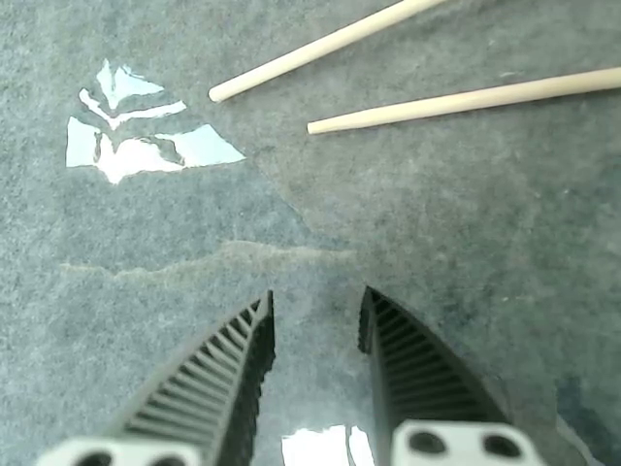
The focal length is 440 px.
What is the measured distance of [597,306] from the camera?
4.88 inches

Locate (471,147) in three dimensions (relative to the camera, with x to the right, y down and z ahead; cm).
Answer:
(5.3, -2.8, 14.3)

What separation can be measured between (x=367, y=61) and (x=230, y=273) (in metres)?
0.092

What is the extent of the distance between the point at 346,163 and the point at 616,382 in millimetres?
103

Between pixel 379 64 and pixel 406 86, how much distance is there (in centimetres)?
1.3

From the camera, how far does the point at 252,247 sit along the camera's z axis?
16.0 cm

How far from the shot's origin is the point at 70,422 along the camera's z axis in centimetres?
17.1

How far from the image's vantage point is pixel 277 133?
0.543 feet

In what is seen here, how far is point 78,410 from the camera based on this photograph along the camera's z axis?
0.561 feet

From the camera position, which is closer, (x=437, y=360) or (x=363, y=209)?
(x=437, y=360)

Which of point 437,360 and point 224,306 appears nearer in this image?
point 437,360

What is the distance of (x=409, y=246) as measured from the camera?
0.469 feet

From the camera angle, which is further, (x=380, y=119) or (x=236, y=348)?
(x=380, y=119)

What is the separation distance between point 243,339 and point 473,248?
7.7 cm

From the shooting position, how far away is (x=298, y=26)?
0.171 m

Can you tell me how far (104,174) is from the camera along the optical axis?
0.188 m

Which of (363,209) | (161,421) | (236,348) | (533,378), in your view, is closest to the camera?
(161,421)

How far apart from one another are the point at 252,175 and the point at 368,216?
48 mm

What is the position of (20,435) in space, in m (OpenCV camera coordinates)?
(-0.117, 0.082, 0.177)

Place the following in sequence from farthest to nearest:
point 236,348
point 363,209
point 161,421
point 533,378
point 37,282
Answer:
point 37,282 → point 363,209 → point 533,378 → point 236,348 → point 161,421

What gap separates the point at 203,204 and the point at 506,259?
0.358 feet

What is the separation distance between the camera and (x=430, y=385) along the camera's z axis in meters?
0.090

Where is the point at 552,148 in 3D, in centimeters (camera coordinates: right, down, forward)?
(7.5, -2.7, 13.5)
